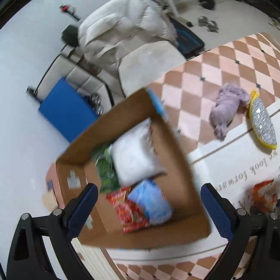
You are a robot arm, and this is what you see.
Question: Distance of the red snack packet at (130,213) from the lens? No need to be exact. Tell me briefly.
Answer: The depth is 0.27 m.

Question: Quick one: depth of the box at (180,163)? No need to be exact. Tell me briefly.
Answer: That's 0.26 m.

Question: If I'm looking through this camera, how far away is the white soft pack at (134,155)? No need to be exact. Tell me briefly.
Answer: 0.25 m from the camera.

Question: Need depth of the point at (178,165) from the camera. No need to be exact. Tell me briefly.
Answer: Depth: 0.26 m.

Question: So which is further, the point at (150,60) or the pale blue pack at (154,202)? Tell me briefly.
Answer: The point at (150,60) is deeper.

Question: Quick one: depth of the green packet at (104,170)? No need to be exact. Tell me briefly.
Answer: Looks like 0.31 m.

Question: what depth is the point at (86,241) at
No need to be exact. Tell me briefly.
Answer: Roughly 0.26 m from the viewpoint.

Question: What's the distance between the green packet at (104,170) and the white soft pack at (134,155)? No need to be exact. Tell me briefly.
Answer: That's roughly 0.11 m.

